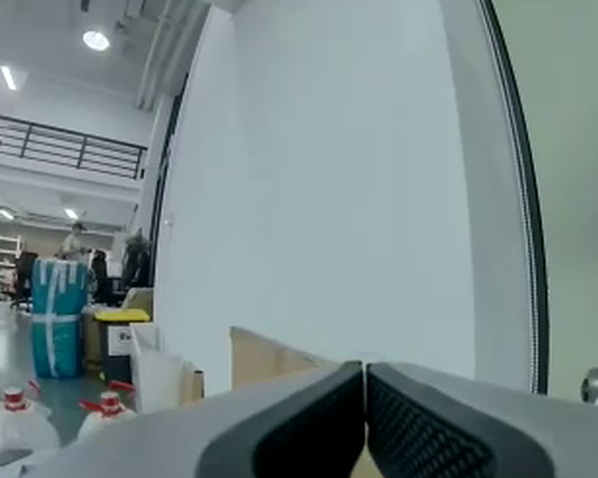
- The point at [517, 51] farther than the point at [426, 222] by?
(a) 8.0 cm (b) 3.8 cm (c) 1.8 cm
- (a)
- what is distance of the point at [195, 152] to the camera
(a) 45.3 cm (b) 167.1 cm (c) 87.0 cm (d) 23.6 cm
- (b)
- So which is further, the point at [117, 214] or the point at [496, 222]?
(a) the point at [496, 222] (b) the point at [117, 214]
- (b)
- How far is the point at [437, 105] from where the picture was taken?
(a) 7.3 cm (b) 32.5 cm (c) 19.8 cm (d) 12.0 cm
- (b)
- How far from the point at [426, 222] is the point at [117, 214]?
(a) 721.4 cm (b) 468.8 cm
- (a)
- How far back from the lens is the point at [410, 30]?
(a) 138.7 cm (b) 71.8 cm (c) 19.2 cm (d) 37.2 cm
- (d)
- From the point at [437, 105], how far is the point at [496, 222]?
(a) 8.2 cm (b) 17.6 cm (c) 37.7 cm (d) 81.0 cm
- (b)
